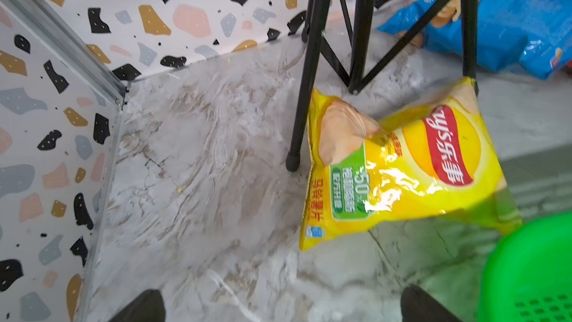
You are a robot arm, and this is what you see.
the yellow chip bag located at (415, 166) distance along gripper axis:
0.117 m.
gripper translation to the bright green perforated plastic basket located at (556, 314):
Right 0.233 m, down 0.113 m and forward 0.067 m.
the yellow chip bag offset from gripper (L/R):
Right 0.112 m.
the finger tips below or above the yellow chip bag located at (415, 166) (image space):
Below.
